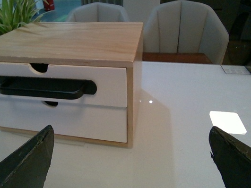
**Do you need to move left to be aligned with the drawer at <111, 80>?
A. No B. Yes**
B

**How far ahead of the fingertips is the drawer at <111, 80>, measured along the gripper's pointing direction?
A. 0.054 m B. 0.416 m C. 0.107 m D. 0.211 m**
D

